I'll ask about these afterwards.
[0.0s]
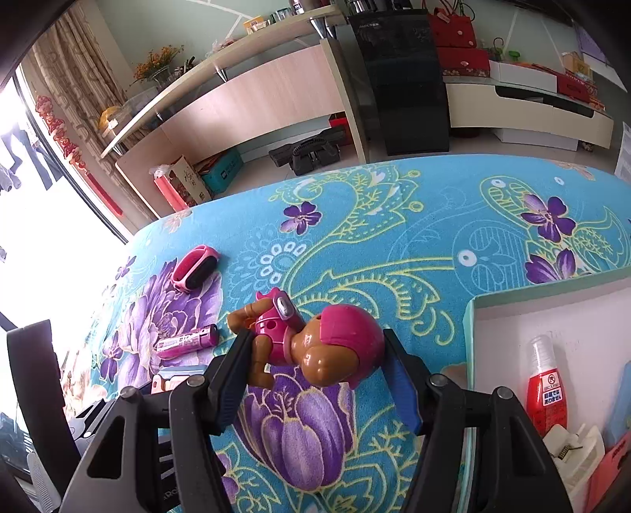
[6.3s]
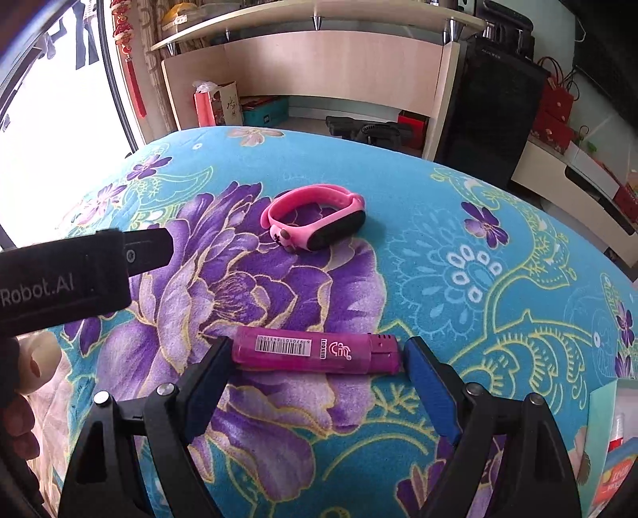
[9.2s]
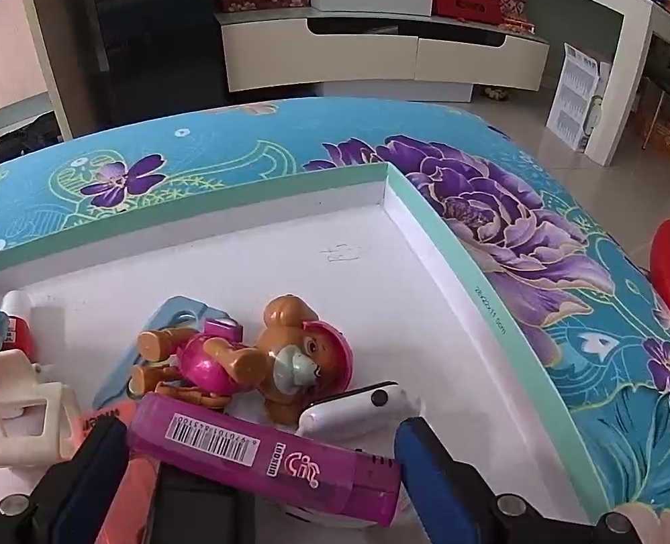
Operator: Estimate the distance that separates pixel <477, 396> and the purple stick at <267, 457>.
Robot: Pixel <477, 396> and the purple stick at <267, 457> sit about 11.2 centimeters from each other.
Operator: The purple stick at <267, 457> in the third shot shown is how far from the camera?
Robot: The purple stick at <267, 457> in the third shot shown appears at a camera distance of 10.3 centimeters.
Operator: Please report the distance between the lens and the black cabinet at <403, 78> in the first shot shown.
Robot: Along the camera's viewing axis, the black cabinet at <403, 78> in the first shot shown is 71.7 centimeters out.
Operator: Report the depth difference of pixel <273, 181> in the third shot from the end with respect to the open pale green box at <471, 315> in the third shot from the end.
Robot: Relative to the camera, pixel <273, 181> in the third shot from the end is deeper than the open pale green box at <471, 315> in the third shot from the end by 113.9 centimeters.
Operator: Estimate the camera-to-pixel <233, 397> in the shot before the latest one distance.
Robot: The distance between the lens and pixel <233, 397> in the shot before the latest one is 10.3 centimeters.
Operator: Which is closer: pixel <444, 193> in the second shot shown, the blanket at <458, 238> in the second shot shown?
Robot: In the depth comparison of pixel <444, 193> in the second shot shown and the blanket at <458, 238> in the second shot shown, the closer one is the blanket at <458, 238> in the second shot shown.
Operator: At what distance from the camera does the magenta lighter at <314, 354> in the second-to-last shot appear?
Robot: The magenta lighter at <314, 354> in the second-to-last shot appears at a camera distance of 10.8 centimeters.
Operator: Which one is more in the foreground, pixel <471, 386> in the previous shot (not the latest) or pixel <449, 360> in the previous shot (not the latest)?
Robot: Between pixel <471, 386> in the previous shot (not the latest) and pixel <449, 360> in the previous shot (not the latest), the lens is nearest to pixel <471, 386> in the previous shot (not the latest).
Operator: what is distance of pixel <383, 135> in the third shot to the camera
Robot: Seen from the camera, pixel <383, 135> in the third shot lies at a depth of 33.1 centimeters.
